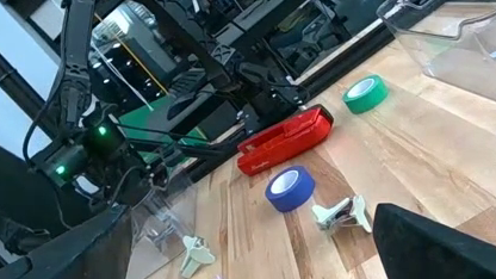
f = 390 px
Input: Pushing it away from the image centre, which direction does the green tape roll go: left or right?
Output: right
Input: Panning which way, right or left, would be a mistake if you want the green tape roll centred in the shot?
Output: left
